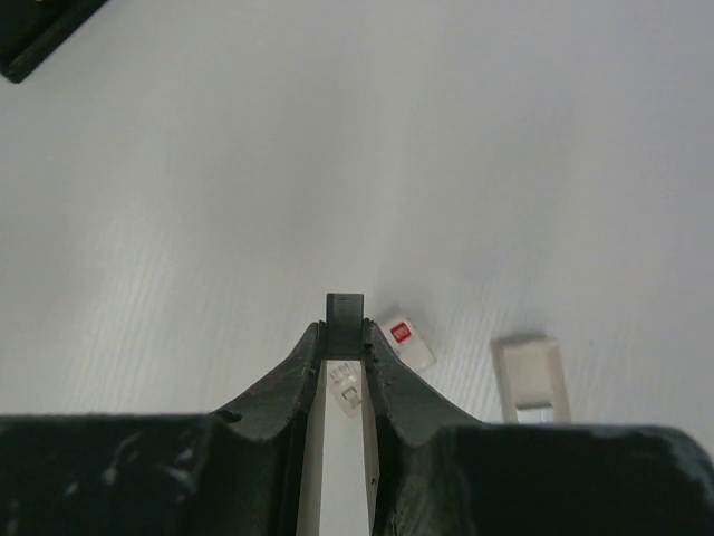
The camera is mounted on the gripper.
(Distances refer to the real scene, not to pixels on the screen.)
**Question:** dist pixel (653, 290) to pixel (616, 219)? Roughly is fine.
**Answer:** The distance is about 43 millimetres.

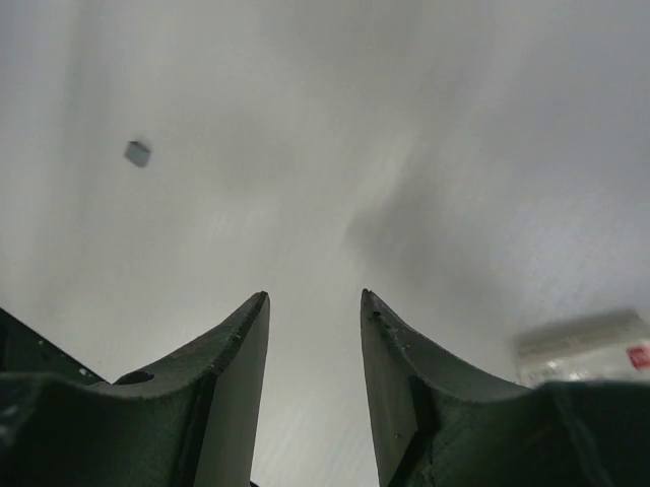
**Question:** dist pixel (296, 347) to pixel (328, 253)? Roughly is fine.
**Answer:** The distance is about 61 millimetres.

